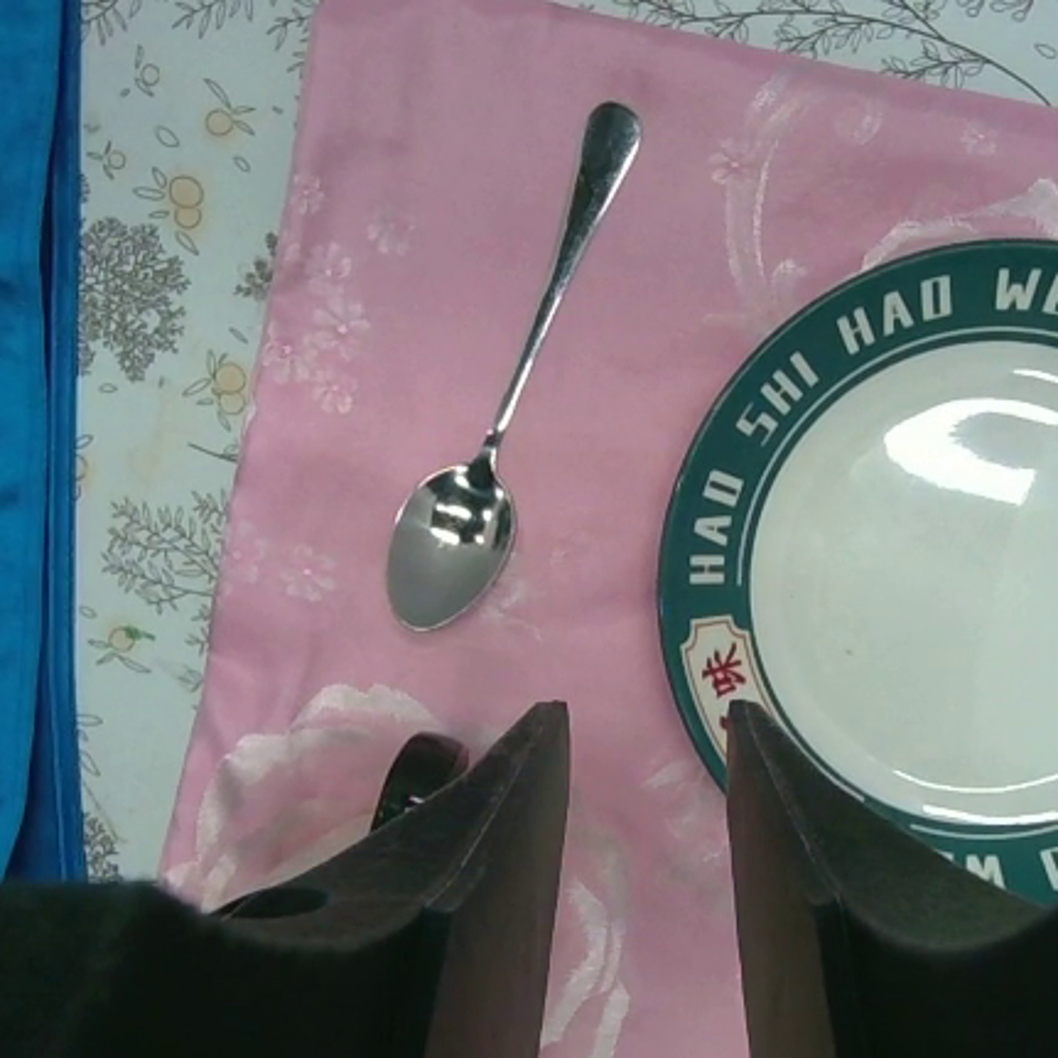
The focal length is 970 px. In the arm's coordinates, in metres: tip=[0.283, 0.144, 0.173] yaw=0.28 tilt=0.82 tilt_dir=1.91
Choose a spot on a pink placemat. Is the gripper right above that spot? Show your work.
Pink placemat: at (786, 173)
Going straight down, the gripper lands at: (677, 639)
Gap right in the picture ≈ 0.031 m
Gap up in the picture ≈ 0.140 m
Picture right, in the arm's axes = (cos(yaw), sin(yaw)) = (cos(0.28), sin(0.28)) = (0.961, 0.276)
Picture up, in the arm's axes = (-sin(yaw), cos(yaw)) = (-0.276, 0.961)
Move = gap right · picture right + gap up · picture up = 0.031 · (0.961, 0.276) + 0.140 · (-0.276, 0.961) = (-0.009, 0.143) m
New position = tip + move = (0.283, 0.144) + (-0.009, 0.143) = (0.274, 0.287) m
Distance to move = √((-0.009)² + 0.143²) = 0.143 m
Lined up (within 0.02 m)? 0.143 ≥ 0.02, so no
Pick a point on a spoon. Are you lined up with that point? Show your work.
Spoon: at (452, 533)
Going straight down, the gripper lands at: (677, 639)
Gap right in the picture ≈ -0.069 m
Gap up in the picture ≈ 0.030 m
Picture right, in the arm's axes = (cos(yaw), sin(yaw)) = (cos(0.28), sin(0.28)) = (0.961, 0.276)
Picture up, in the arm's axes = (-sin(yaw), cos(yaw)) = (-0.276, 0.961)
Move = gap right · picture right + gap up · picture up = -0.069 · (0.961, 0.276) + 0.030 · (-0.276, 0.961) = (-0.075, 0.010) m
New position = tip + move = (0.283, 0.144) + (-0.075, 0.010) = (0.208, 0.154) m
Distance to move = √((-0.075)² + 0.010²) = 0.076 m
Lined up (within 0.02 m)? 0.076 ≥ 0.02, so no
